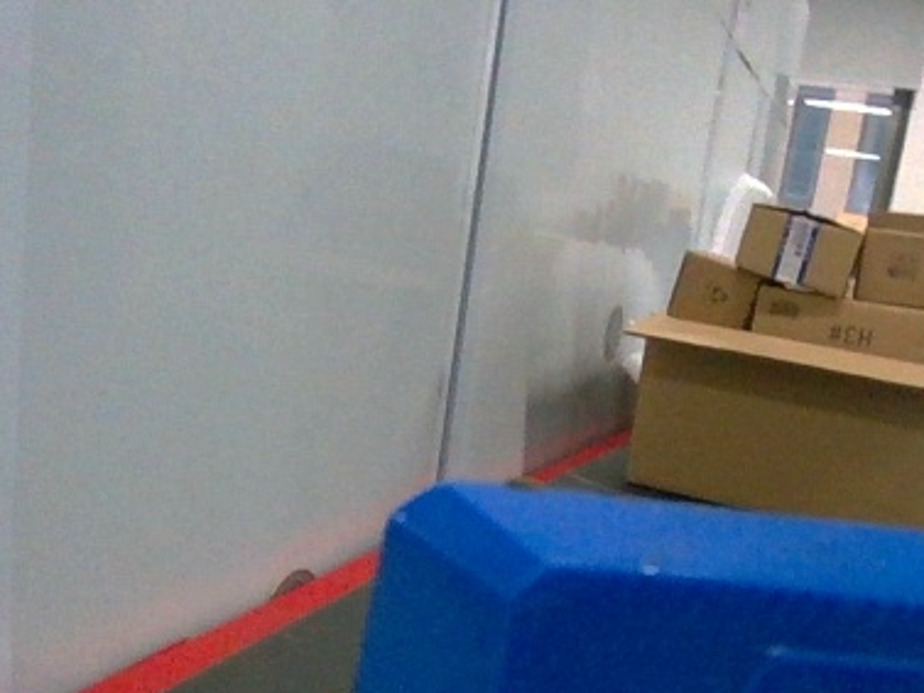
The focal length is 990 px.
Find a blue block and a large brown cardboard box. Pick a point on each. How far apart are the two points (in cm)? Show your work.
Blue block: at (555, 635), depth ≈ 7.0 cm
Large brown cardboard box: at (714, 292), depth ≈ 147.7 cm
Difference in the image plane ≈ 35.0 cm
Depth difference = 147.7 − 7.0 = 140.7 cm
Straight-line distance = √(difference in the image plane² + depth difference²) = √(35.0² + 140.7²) = 145.0 cm
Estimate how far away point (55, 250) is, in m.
0.613
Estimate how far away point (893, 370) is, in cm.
130.1
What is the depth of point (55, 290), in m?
0.619
